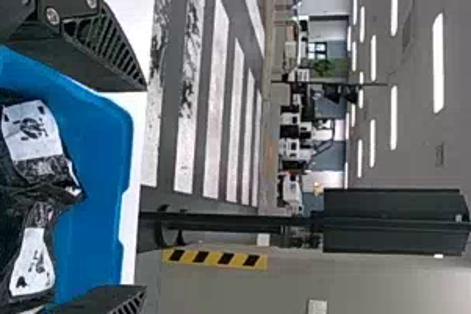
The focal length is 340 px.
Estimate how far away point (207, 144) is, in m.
3.55
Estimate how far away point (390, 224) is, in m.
1.65
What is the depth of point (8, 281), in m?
0.33
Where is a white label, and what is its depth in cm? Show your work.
Location: (32, 278)
Opposite edges: (32, 228), (32, 294)
Size in pixels = 294 - 228 = 66 px
Actual size ≈ 7.0 cm
Distance from the camera = focal length · actual size / size in pixels = 340 · 7.0 / 66 = 36.1 cm
